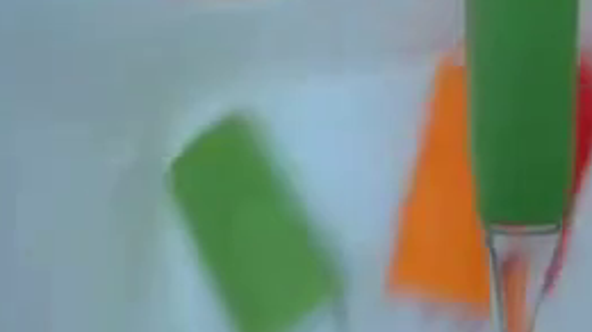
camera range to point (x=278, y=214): 195mm
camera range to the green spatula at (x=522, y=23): 71mm
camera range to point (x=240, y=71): 215mm
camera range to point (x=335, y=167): 199mm
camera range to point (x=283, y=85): 210mm
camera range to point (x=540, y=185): 73mm
